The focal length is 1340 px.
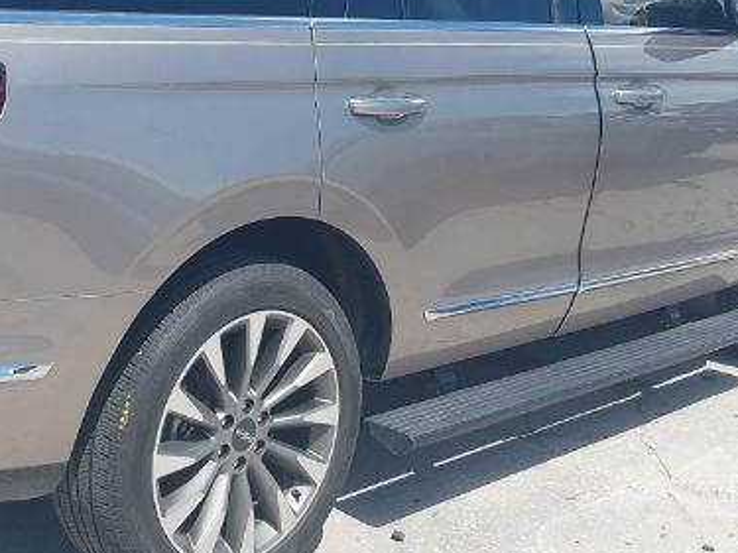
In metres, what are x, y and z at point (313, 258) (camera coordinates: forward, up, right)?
(3.64, 0.05, -0.15)

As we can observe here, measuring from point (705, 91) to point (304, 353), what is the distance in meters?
2.03

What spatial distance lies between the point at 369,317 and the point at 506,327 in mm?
577

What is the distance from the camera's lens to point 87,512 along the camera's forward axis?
3.12m

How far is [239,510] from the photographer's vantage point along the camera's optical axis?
347cm

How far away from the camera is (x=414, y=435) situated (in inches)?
145

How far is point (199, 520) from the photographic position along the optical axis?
11.1 ft

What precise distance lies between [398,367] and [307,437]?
1.36 ft

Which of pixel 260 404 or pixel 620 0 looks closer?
pixel 260 404

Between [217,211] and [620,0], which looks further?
[620,0]

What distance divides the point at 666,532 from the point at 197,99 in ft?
6.86

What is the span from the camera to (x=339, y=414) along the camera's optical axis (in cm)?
364

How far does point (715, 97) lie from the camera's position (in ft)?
16.0

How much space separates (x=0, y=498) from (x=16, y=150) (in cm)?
80

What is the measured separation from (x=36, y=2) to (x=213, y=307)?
33.1 inches

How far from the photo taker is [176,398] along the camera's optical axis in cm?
319

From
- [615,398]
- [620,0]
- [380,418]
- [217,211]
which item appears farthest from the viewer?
[615,398]

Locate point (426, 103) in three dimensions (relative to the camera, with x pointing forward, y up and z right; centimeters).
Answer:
(367, 47, 15)

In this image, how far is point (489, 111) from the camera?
3.88 metres

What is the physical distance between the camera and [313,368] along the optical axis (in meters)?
3.53

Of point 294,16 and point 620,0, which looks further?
point 620,0

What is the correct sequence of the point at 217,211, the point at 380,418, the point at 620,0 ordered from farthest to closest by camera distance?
the point at 620,0 > the point at 380,418 > the point at 217,211

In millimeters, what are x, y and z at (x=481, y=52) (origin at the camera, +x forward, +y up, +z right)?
(3876, 642, 319)
